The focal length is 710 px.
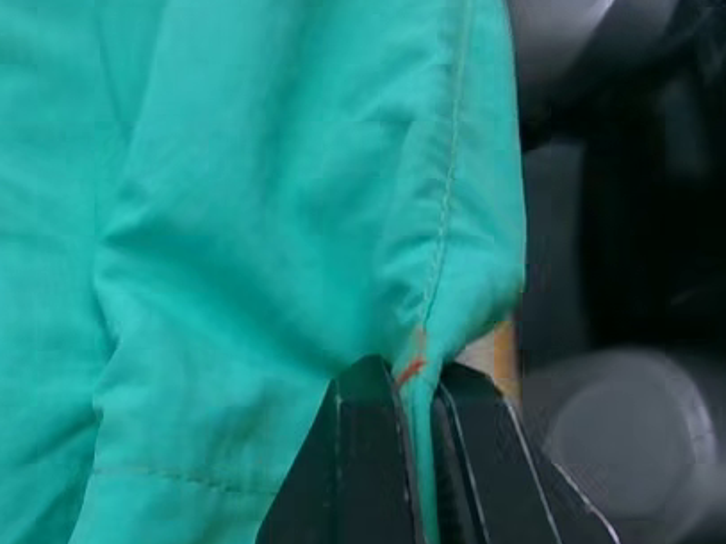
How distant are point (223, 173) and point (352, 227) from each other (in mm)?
21

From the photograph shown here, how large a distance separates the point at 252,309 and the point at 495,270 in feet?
0.114

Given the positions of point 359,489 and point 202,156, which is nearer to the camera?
point 359,489

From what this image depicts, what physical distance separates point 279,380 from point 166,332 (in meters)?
0.017

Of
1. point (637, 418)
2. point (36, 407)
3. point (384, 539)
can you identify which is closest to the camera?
point (384, 539)

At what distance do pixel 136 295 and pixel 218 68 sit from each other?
0.038 m

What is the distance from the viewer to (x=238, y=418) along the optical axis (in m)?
0.092

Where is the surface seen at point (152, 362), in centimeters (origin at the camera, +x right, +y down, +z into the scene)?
(-2.8, 1.2, 9.2)

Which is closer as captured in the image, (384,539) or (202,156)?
(384,539)

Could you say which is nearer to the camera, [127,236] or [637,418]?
[127,236]

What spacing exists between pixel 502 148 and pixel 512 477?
54 mm

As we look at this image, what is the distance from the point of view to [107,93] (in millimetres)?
121

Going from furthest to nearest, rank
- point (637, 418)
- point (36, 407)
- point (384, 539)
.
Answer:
point (637, 418), point (36, 407), point (384, 539)

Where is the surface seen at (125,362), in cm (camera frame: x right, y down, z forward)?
(-3.2, 1.2, 9.2)

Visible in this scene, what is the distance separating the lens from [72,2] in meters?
0.123

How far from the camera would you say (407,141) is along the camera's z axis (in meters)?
0.100

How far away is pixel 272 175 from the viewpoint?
4.26 inches

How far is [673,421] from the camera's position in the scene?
0.960 feet

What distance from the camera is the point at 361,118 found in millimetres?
107

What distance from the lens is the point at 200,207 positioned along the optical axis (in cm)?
10.3

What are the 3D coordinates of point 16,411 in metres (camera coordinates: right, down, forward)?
(-0.046, 0.018, 0.089)

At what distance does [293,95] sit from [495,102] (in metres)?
0.031

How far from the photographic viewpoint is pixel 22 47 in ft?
0.384
